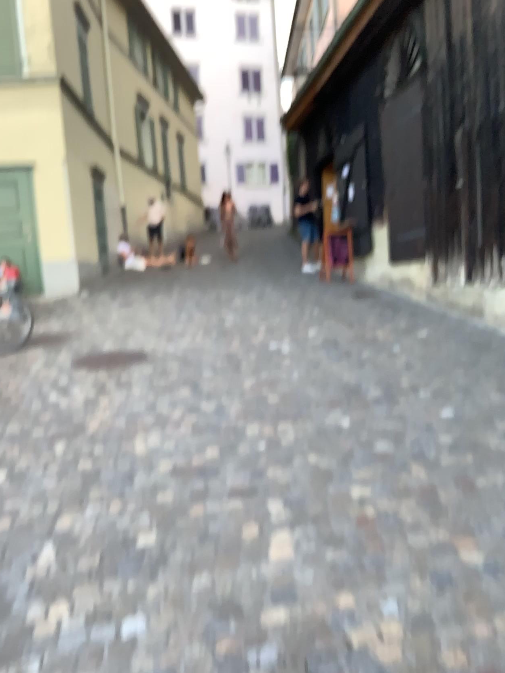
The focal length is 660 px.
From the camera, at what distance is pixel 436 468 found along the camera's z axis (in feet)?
11.3

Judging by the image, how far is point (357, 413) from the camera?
14.7 ft

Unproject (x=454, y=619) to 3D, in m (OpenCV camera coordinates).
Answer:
(0.66, 0.93, 2.15)

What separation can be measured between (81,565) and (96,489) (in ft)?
2.56

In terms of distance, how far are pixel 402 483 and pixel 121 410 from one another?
7.64 feet

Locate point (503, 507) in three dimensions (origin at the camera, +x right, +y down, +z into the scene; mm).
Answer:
(1122, 767, 2941)

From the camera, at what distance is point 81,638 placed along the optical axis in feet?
7.16

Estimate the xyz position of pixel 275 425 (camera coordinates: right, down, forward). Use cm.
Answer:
(15, 59, 432)

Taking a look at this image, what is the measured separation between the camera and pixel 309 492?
10.6ft

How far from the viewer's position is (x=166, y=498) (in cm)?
327

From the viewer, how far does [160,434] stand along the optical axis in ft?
14.0

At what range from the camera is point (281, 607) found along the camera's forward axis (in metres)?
2.28

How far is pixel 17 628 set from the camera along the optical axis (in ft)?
7.41

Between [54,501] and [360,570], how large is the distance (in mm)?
1617

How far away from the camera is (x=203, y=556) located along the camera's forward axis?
267cm

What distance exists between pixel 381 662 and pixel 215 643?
53 centimetres
